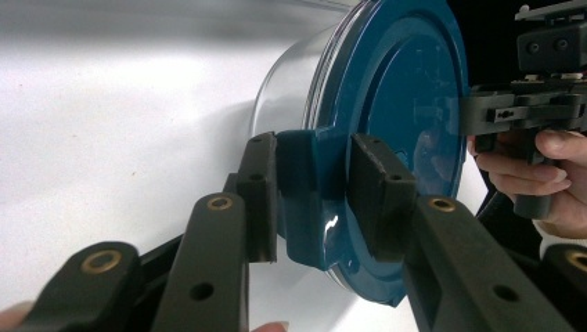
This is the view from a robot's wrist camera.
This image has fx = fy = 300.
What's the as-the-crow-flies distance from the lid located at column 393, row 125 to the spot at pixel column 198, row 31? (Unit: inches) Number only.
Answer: 5
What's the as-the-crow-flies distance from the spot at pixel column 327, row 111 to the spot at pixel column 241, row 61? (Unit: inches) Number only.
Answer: 5
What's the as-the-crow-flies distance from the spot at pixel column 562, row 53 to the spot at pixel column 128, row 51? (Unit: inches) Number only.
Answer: 12
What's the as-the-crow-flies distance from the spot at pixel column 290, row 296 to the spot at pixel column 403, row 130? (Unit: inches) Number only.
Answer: 4
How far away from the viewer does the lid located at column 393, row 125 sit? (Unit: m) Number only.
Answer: 0.14
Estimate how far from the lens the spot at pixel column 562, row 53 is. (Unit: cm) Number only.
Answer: 22
